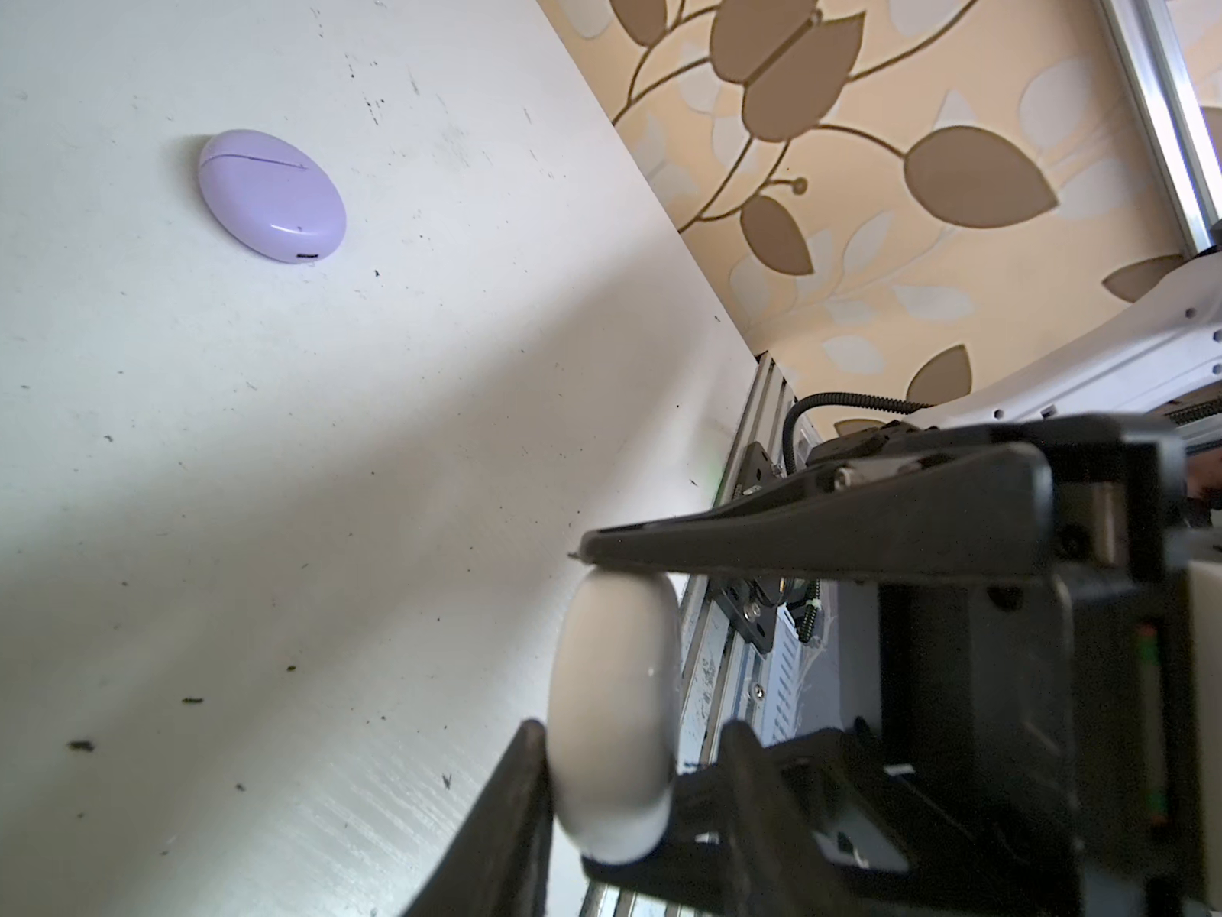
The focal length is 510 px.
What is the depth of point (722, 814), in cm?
8.8
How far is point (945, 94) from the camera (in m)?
0.510
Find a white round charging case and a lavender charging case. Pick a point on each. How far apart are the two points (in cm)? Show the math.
White round charging case: at (612, 715), depth ≈ 7.9 cm
Lavender charging case: at (273, 196), depth ≈ 19.8 cm
Gap across the image ≈ 19.0 cm
Depth gap = 19.8 - 7.9 = 11.9 cm
Total distance = √(gap across the image² + depth gap²) = √(19.0² + 11.9²) = 22.4 cm
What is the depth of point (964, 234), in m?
0.559
